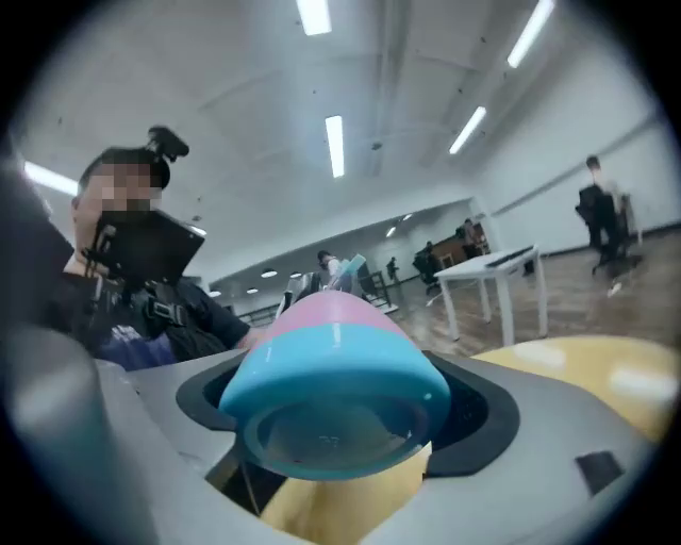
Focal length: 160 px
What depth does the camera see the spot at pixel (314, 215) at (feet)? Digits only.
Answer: 14.2
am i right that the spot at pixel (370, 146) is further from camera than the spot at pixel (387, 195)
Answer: no
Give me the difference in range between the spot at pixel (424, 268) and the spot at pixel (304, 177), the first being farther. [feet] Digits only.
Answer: 2.4
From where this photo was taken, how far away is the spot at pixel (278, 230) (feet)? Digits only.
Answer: 14.2
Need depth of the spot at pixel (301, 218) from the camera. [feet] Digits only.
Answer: 14.2
